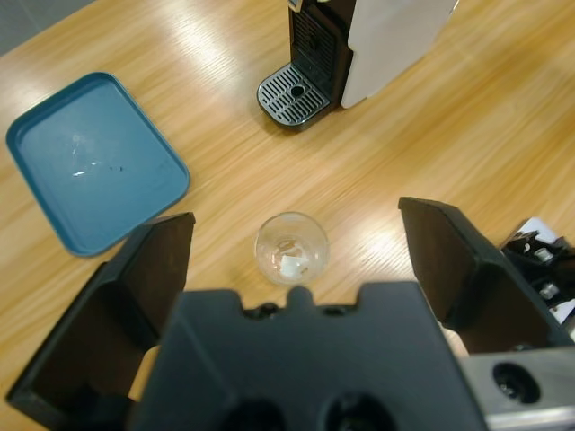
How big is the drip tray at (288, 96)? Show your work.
Real span ≈ 8.6 cm
Edge pixels: (269, 77), (313, 121)
Span in the image = √((313 − 269)² + (121 − 77)²) = 62 px
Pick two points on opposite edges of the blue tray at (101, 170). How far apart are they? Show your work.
Real span ≈ 17.4 cm
Edge pixels: (37, 200), (151, 123)
Span in the image = √((151 − 37)² + (200 − 123)²) = 138 px
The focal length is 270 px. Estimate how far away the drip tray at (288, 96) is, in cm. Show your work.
Distance = focal length × real span ÷ span in the image = 270 × 8.6 ÷ 62 = 37.5 cm
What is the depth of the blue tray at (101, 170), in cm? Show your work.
Distance = focal length × real span ÷ span in the image = 270 × 17.4 ÷ 138 = 34.0 cm
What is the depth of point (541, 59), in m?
0.418
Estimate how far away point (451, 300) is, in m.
0.085
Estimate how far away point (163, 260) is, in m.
0.098
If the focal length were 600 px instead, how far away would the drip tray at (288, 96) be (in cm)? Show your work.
Distance = focal length × real span ÷ span in the image = 600 × 8.6 ÷ 62 = 83.2 cm
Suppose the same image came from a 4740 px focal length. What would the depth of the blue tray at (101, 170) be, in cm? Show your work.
Distance = focal length × real span ÷ span in the image = 4740 × 17.4 ÷ 138 = 597.7 cm
